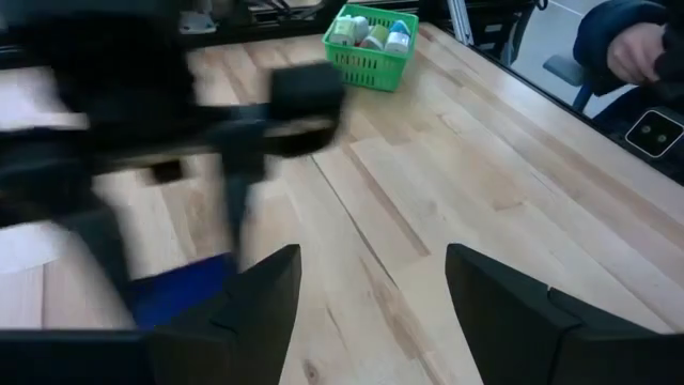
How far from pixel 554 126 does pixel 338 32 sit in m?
0.30

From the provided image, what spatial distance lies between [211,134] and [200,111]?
1.1 centimetres

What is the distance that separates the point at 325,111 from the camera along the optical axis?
0.555 feet

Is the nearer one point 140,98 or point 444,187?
point 140,98

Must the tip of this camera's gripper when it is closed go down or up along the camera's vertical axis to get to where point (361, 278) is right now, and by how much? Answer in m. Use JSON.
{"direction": "down", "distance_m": 0.045}

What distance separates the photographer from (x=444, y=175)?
35.7 cm

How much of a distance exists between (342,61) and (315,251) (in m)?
0.27

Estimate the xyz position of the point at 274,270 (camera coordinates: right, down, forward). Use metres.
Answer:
(-0.017, 0.018, 0.084)

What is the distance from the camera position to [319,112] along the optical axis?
0.551 feet

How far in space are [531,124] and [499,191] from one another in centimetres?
15.0

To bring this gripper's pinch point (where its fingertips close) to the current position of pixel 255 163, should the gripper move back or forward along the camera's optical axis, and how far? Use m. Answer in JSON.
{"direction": "forward", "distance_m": 0.044}

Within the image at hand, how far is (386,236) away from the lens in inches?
11.73

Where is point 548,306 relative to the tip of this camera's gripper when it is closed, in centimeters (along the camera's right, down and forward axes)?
(2.9, 0.2, -4.4)

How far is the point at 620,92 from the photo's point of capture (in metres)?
0.42

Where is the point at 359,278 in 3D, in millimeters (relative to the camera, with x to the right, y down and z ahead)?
(11, 64, 268)

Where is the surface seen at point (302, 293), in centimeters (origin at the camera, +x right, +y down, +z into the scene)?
(-3.1, 7.2, 25.5)

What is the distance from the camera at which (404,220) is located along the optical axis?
0.31m

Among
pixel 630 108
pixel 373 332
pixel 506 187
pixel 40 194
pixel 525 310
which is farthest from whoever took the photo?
pixel 630 108

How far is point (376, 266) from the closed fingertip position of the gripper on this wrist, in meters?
0.17

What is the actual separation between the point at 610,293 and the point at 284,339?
0.30 metres

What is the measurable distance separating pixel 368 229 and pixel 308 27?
409mm

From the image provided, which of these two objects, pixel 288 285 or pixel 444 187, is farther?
pixel 444 187

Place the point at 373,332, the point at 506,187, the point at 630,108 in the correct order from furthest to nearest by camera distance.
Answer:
the point at 630,108
the point at 506,187
the point at 373,332

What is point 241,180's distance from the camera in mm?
152

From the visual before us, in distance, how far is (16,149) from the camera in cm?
12.9

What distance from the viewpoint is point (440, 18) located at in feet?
2.11

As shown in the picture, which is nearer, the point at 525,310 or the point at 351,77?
the point at 525,310
